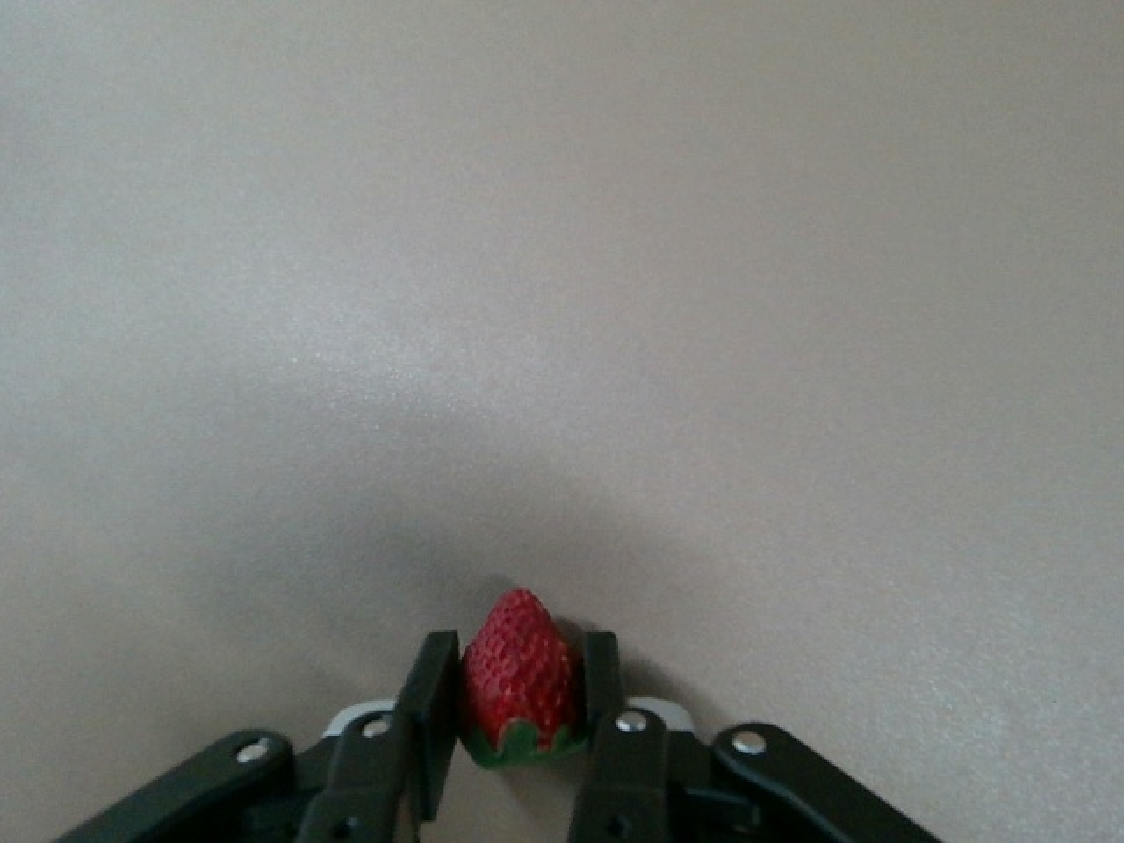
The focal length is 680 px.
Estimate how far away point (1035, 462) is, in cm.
15.8
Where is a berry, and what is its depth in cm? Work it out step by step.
Location: (518, 677)
Edge pixels: (520, 589), (520, 761)
Span in pixels = 761 - 589 = 172 px
Physical span: about 3.6 cm
Distance from the camera = focal length * physical span / span in pixels = 680 * 3.6 / 172 = 14.2 cm
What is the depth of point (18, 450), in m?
0.211
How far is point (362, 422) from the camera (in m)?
0.193
